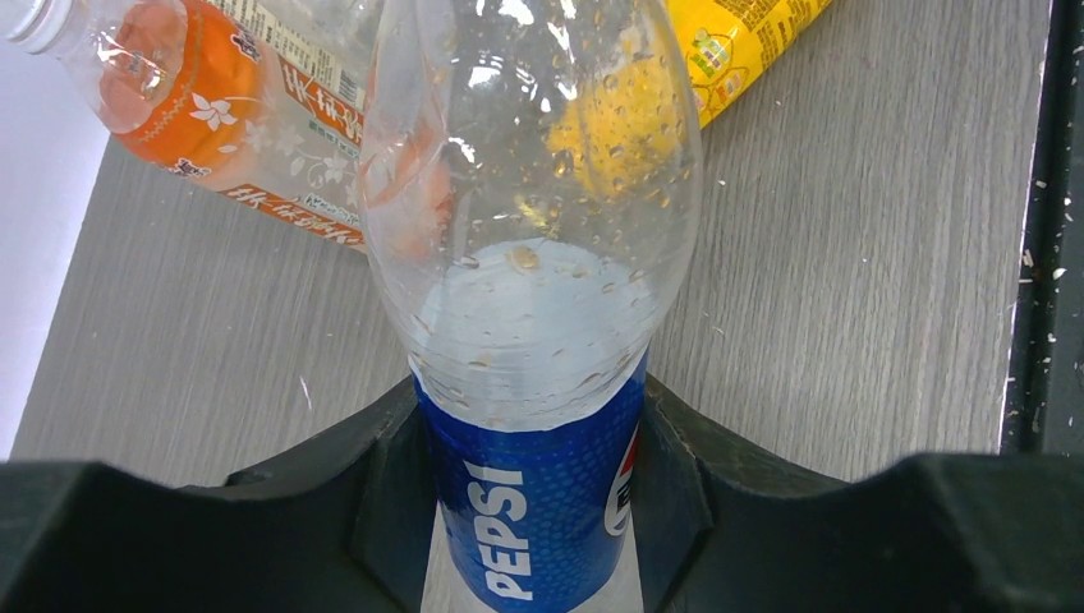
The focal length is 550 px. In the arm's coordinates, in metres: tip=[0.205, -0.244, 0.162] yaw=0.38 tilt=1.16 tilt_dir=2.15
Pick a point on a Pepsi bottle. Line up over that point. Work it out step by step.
Pepsi bottle: pixel (537, 319)
Spot straight below the gripper: (654, 407)
Gap right in the picture ≈ 0.031 m (measured parallel to the ground, though from here the point appears left of the landing spot)
Gap up in the picture ≈ 0.000 m
Picture right, in the arm's axes = (cos(yaw), sin(yaw)) = (cos(0.38), sin(0.38)) = (0.929, 0.371)
Picture up, in the arm's axes = (-sin(yaw), cos(yaw)) = (-0.371, 0.929)
Move = gap right * picture right + gap up * picture up = 0.031 * (0.929, 0.371) + 0.000 * (-0.371, 0.929) = (0.029, 0.012) m
New position = tip + move = (0.205, -0.244) + (0.029, 0.012) = (0.234, -0.232) m
Length of the move = sqrt(0.029^2 + 0.012^2) = 0.031 m
Lined up before the move (within 0.02 m)? 0.031 >= 0.02, so no
